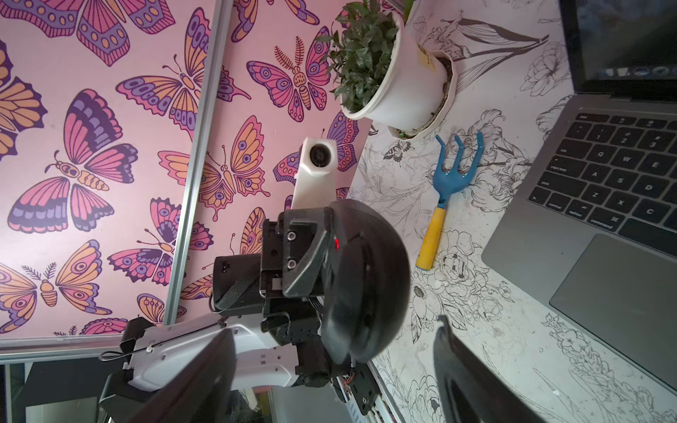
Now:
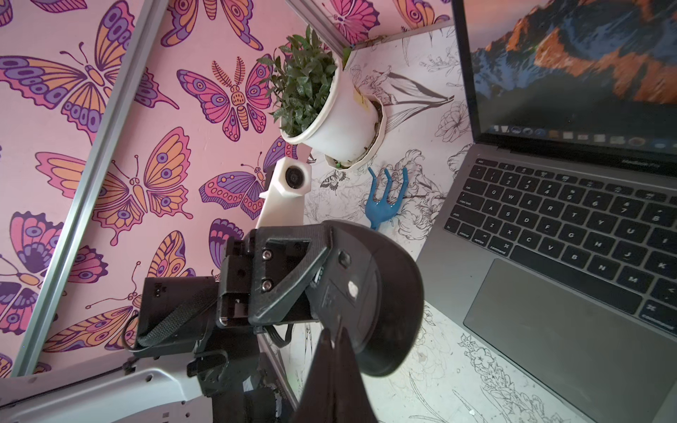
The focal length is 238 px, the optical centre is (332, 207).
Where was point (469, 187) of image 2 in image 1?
[565, 150]
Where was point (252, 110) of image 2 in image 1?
[313, 88]
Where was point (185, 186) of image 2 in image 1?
[262, 168]
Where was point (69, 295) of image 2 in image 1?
[191, 259]
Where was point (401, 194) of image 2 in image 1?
[475, 161]
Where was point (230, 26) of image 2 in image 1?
[287, 7]
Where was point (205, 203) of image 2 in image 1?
[278, 182]
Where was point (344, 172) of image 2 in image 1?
[408, 142]
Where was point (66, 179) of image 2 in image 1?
[178, 171]
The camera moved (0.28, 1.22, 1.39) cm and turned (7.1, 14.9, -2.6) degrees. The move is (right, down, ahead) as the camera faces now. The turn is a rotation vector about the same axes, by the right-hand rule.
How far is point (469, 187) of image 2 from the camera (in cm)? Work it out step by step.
Match in image 1: (565, 150)
Lens distortion: small
Corrected for the turn = (565, 150) rotated by (-7.1, -14.9, 2.6) degrees = (465, 195)
Parallax in y = 195 − 187 = 8 px, too small to triangulate
Estimated depth ≈ 32.1 cm
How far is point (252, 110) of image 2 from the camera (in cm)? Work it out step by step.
Match in image 1: (313, 88)
Lens distortion: small, but non-square pixels can throw off triangulation
Estimated depth ≈ 59.7 cm
